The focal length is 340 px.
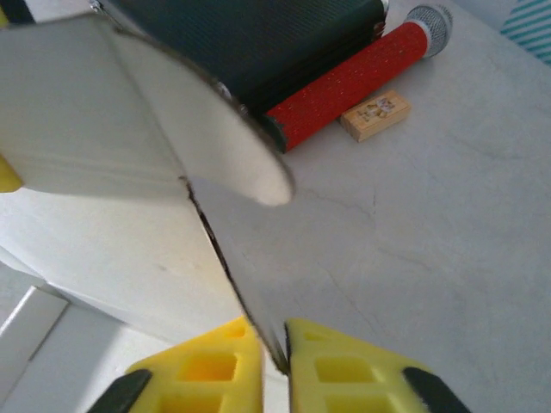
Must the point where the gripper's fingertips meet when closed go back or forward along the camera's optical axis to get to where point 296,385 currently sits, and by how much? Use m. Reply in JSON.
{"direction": "back", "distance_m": 0.031}

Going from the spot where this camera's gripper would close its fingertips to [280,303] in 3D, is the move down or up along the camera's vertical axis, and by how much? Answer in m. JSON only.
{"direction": "down", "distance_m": 0.033}

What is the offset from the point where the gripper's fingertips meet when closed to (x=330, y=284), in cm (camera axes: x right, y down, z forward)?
(4.1, 2.1, 15.4)

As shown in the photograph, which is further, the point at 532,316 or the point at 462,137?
the point at 462,137

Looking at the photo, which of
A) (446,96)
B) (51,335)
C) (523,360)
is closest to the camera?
(523,360)

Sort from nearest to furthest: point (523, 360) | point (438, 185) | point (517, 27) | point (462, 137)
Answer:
point (523, 360) < point (438, 185) < point (462, 137) < point (517, 27)

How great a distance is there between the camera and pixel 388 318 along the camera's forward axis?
23.2 centimetres

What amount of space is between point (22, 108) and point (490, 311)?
0.274 meters

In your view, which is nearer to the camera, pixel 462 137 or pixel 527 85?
pixel 462 137

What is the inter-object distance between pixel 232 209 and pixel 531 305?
0.747 ft

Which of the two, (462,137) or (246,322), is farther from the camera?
(462,137)

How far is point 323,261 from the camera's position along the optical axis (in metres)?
0.256

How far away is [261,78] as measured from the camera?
273 mm

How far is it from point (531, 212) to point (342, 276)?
0.163m

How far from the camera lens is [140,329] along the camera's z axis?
23.6 cm

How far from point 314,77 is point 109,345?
0.273 m

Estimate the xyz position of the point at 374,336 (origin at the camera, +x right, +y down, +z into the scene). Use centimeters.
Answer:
(6.9, 8.7, 22.7)

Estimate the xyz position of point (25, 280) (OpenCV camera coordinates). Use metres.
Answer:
(-0.191, 0.057, 0.260)

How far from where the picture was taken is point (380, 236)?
26.4 centimetres

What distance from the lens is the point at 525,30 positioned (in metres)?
0.364

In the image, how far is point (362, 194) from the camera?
284mm

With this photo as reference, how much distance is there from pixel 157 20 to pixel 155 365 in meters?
0.334

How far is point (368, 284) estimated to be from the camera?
0.245 m

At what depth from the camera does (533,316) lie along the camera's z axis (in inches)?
8.97

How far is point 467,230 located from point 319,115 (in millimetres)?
151

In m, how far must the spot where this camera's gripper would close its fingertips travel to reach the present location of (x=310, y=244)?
0.173

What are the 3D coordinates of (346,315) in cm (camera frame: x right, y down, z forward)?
(5.2, 7.5, 23.5)
